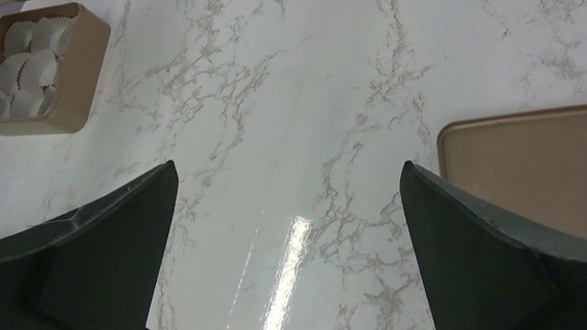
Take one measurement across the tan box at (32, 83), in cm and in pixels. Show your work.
True size ≈ 20.0 cm
Endpoints: (19, 134), (53, 6)
Apparent size = √((53 − 19)² + (134 − 6)²) = 132 px
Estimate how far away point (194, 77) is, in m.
0.533
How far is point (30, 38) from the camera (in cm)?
63.2
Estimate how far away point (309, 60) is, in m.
0.484
